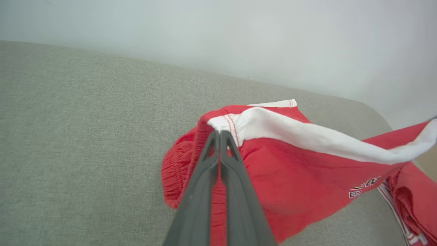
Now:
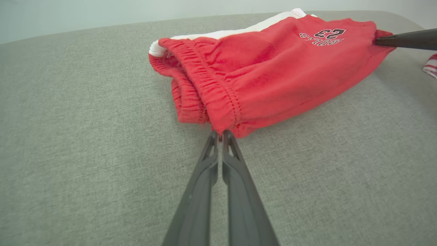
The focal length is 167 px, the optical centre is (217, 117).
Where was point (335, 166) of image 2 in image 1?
out of view
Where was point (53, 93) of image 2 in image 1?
[57, 126]
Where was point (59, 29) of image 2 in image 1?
[79, 34]
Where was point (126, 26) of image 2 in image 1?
[140, 67]
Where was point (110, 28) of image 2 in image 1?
[125, 65]
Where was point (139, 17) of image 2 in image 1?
[156, 46]
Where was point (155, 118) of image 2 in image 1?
[136, 178]
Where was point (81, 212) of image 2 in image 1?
out of view
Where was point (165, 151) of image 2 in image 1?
[134, 212]
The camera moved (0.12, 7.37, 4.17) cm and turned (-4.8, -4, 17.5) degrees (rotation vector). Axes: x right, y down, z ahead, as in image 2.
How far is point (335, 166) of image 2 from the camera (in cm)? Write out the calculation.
In image 1: out of view, so can't triangulate
Depth: about 14.2 cm
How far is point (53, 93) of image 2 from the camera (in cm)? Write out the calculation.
In image 1: (57, 126)
Lens distortion: too large to triangulate
Depth: about 16.6 cm
